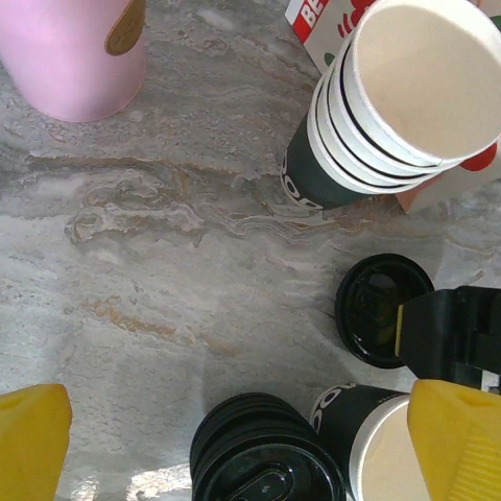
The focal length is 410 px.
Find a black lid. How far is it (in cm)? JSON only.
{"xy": [383, 281], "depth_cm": 34.1}
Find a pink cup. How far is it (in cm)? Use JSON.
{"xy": [72, 54], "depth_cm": 23.8}
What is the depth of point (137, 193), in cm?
32.2
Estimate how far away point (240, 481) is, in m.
0.244
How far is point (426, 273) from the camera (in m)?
0.330
